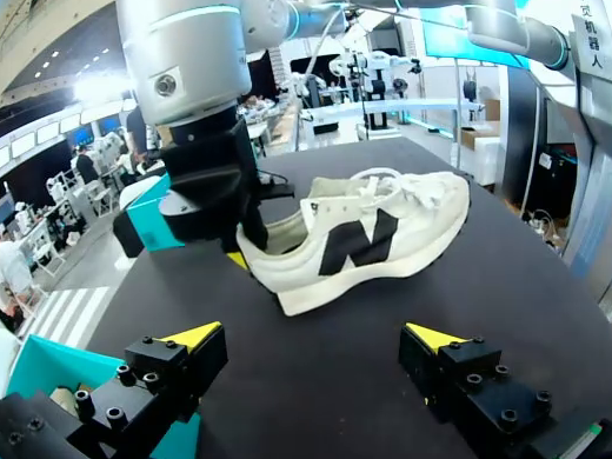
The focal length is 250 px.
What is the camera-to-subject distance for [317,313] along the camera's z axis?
0.348 m

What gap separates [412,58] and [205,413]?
3.369 m

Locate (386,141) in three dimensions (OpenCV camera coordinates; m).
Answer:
(0.359, -0.396, 1.030)

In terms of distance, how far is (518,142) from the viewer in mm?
1366

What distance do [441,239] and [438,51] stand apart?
1.451 m

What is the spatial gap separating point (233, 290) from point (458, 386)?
0.414m

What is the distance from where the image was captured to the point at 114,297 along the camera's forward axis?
1.485 ft

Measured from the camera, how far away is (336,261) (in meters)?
0.261

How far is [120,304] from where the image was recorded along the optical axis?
42.9 centimetres

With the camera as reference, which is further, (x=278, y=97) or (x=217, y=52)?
(x=278, y=97)

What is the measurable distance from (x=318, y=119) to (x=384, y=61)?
132.2 centimetres

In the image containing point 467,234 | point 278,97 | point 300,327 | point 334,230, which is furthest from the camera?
point 278,97

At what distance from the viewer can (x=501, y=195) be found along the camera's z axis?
1654 mm

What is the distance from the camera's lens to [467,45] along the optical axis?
0.915 meters

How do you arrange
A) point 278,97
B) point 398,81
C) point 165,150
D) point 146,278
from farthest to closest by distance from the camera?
point 278,97 > point 398,81 > point 146,278 > point 165,150

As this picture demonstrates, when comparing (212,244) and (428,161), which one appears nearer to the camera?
(212,244)

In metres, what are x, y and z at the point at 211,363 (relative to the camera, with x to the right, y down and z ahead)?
(-0.041, 0.056, 0.089)

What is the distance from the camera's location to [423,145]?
3331 millimetres

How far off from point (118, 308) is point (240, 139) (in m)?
0.495

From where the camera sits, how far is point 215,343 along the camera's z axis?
0.318ft

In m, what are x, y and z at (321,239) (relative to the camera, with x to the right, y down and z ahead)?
(0.016, 0.010, 0.253)

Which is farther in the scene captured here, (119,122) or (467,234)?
(119,122)

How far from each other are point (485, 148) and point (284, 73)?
6016 millimetres
